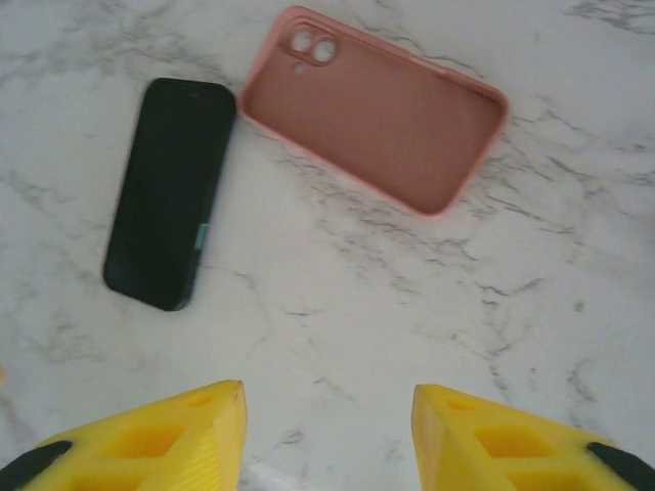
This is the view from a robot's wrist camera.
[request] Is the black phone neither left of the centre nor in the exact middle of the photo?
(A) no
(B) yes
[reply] A
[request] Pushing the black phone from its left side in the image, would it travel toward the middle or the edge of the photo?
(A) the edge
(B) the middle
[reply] B
